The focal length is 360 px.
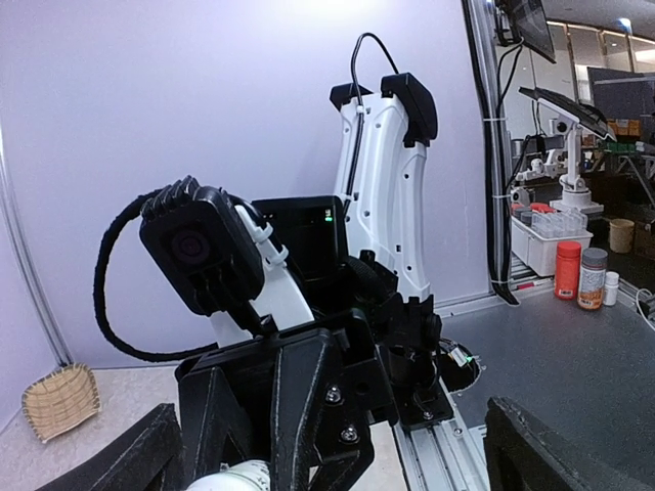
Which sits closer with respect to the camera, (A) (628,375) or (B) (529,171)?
(A) (628,375)

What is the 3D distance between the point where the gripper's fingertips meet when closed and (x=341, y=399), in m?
0.040

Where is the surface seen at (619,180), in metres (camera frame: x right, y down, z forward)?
(3.051, -0.690, 2.892)

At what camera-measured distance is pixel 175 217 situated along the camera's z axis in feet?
0.398

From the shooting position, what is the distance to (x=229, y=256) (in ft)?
0.430

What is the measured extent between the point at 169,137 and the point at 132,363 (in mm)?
511

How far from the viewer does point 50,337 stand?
67.3 centimetres

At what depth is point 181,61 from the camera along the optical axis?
0.553m

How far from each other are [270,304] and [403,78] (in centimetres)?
27.1

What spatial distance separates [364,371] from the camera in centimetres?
15.1

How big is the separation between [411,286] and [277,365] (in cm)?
30.2

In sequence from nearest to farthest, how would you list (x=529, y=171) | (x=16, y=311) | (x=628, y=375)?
(x=628, y=375) < (x=16, y=311) < (x=529, y=171)

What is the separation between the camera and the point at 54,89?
539mm

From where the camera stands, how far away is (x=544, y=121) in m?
0.614

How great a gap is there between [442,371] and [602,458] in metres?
0.275

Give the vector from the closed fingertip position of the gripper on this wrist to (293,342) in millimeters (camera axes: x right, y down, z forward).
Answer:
(-16, -11, 51)

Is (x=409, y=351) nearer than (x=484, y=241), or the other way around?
(x=409, y=351)

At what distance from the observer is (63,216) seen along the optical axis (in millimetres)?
619

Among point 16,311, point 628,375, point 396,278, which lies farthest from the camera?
point 16,311

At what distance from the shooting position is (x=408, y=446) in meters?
0.386

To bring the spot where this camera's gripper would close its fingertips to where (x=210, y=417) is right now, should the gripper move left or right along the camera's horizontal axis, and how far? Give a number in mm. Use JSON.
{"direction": "left", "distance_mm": 46}

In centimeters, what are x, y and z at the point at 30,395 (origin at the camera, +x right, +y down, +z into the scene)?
(-58.1, 29.0, 49.1)

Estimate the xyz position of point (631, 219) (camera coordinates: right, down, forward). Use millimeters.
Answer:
(2896, -257, 2598)

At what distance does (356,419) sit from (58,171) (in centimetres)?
76.0

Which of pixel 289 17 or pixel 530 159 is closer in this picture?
pixel 289 17

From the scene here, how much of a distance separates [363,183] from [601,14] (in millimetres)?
5663

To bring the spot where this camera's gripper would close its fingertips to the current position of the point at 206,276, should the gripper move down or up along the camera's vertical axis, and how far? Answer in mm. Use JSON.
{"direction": "up", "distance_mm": 39}
